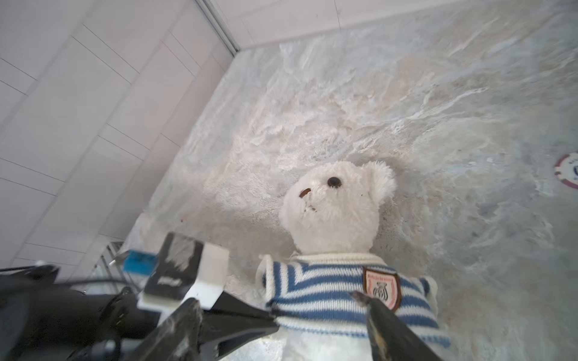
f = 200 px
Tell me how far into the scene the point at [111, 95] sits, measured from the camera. Approximately 21.4 inches
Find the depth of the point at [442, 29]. Approximately 13.3 inches
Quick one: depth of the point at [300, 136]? Approximately 15.9 inches
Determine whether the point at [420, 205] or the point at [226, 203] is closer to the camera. The point at [420, 205]
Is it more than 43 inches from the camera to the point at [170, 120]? No
